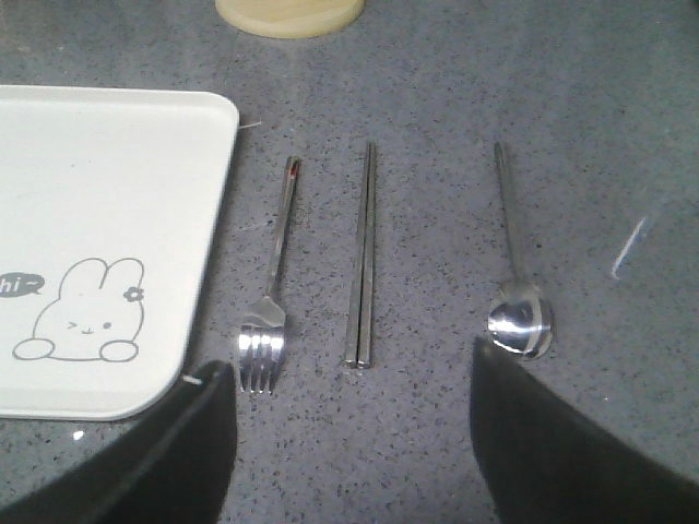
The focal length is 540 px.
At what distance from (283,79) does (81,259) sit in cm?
22.9

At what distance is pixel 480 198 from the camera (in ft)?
1.248

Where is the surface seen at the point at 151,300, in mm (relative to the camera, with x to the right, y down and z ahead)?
(-115, 30, 319)

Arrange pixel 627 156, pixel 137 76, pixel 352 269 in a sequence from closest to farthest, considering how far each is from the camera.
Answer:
pixel 352 269 → pixel 627 156 → pixel 137 76

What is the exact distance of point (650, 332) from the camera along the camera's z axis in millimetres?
314

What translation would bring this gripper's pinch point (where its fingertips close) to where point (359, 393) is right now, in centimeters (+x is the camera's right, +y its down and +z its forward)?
(0.4, 4.5, 17.2)

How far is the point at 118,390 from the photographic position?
28.5 centimetres

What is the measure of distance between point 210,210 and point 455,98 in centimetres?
22.9

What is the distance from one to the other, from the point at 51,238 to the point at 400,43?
1.121ft

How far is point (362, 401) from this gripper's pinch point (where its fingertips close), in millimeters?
176

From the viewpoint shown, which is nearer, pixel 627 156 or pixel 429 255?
pixel 429 255

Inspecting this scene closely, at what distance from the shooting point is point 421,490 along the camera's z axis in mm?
258

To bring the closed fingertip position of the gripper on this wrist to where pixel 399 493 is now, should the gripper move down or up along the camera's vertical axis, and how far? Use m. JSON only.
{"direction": "down", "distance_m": 0.084}

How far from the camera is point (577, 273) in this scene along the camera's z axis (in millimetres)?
339

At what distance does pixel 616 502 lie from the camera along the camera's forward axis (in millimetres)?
64

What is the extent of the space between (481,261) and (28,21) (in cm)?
48.2

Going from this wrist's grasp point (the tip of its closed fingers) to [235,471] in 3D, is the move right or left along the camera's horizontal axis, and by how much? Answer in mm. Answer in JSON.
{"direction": "left", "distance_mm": 57}

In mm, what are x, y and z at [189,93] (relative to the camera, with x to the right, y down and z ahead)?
(-124, -123, 427)

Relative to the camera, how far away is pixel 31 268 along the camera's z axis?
334 mm

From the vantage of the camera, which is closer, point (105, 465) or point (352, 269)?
point (105, 465)

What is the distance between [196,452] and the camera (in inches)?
3.54

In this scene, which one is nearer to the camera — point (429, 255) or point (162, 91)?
point (429, 255)

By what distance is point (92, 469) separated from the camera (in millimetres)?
74

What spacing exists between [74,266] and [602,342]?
1.043ft

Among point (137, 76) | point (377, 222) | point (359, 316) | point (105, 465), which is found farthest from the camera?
point (137, 76)

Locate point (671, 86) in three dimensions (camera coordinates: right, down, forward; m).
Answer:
(0.280, -0.140, 0.467)

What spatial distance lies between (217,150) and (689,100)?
39.1 centimetres
